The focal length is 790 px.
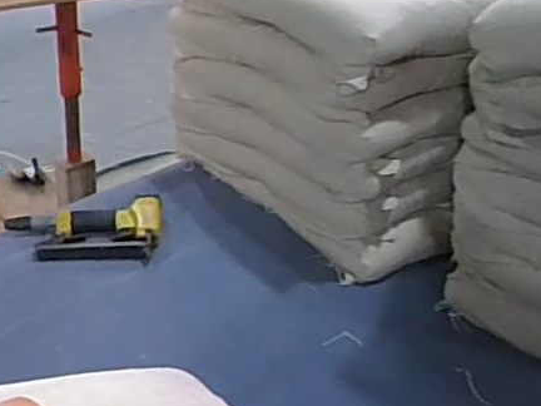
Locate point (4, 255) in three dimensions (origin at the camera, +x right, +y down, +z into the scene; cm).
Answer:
(-41.4, 8.1, 118.9)

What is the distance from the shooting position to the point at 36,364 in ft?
3.344

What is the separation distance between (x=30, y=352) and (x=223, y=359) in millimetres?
262

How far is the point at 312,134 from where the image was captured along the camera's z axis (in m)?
1.152

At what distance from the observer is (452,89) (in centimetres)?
111.8

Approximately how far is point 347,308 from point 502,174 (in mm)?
280

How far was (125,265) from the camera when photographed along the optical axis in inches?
47.54

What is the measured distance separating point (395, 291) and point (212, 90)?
43.7 centimetres

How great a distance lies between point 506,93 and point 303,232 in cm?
45.9

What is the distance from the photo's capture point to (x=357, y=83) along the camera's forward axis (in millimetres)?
1039

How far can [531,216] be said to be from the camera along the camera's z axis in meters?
1.060

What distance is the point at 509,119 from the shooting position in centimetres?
91.8

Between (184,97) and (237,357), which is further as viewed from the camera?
(184,97)

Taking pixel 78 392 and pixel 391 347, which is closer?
pixel 78 392

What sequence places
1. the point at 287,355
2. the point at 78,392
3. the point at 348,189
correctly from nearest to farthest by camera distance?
the point at 78,392 → the point at 287,355 → the point at 348,189

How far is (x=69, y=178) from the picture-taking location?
2086 millimetres

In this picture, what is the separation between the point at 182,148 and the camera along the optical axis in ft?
4.750

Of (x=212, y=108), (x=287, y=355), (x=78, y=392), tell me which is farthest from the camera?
(x=212, y=108)

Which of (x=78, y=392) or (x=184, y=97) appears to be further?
(x=184, y=97)

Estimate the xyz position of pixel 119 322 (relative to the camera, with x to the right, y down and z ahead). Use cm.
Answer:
(-21.9, 17.4, 112.6)

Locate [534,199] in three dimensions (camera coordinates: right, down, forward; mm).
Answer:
(331, -4, 1044)

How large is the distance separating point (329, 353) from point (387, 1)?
48.4 cm

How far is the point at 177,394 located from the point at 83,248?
29.05 inches
